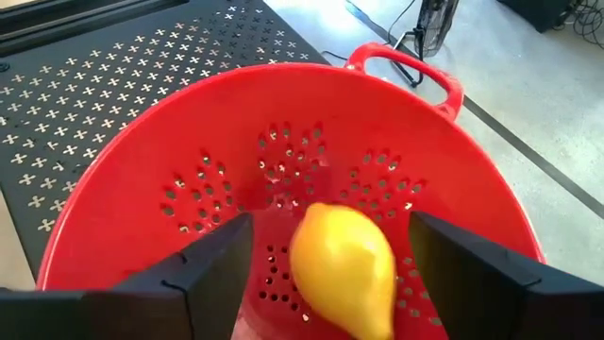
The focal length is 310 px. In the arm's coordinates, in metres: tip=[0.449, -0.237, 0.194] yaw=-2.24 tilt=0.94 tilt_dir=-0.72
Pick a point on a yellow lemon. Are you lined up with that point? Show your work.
Yellow lemon: pixel (343, 256)
Where the gripper would land if lowered straight down: (331, 242)
Offset right in the picture ≈ 0.004 m
Offset up in the picture ≈ -0.005 m
Picture right, in the arm's axes = (cos(yaw), sin(yaw)) = (cos(-2.24), sin(-2.24)) = (-0.620, -0.784)
Picture up, in the arm's axes = (-sin(yaw), cos(yaw)) = (0.784, -0.620)
Move = offset right * picture right + offset up * picture up = 0.004 * (-0.620, -0.784) + (-0.005) * (0.784, -0.620) = (-0.006, 0.000) m
Goal = tip + move = (0.449, -0.237) + (-0.006, 0.000) = (0.443, -0.237) m
Length of the move = sqrt((-0.006)^2 + 0.000^2) = 0.006 m
Lined up (within 0.02 m)? 0.006 < 0.02, so yes
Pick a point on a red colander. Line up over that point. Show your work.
Red colander: pixel (284, 136)
Where the gripper would land if lowered straight down: (331, 242)
Offset right in the picture ≈ -0.022 m
Offset up in the picture ≈ 0.055 m
Picture right, in the arm's axes = (cos(yaw), sin(yaw)) = (cos(-2.24), sin(-2.24)) = (-0.620, -0.784)
Picture up, in the arm's axes = (-sin(yaw), cos(yaw)) = (0.784, -0.620)
Move = offset right * picture right + offset up * picture up = -0.022 * (-0.620, -0.784) + 0.055 * (0.784, -0.620) = (0.057, -0.017) m
Goal = tip + move = (0.449, -0.237) + (0.057, -0.017) = (0.506, -0.254) m
Length of the move = sqrt(0.057^2 + (-0.017)^2) = 0.059 m
Already lined up (within 0.02 m)? 0.059 >= 0.02, so no
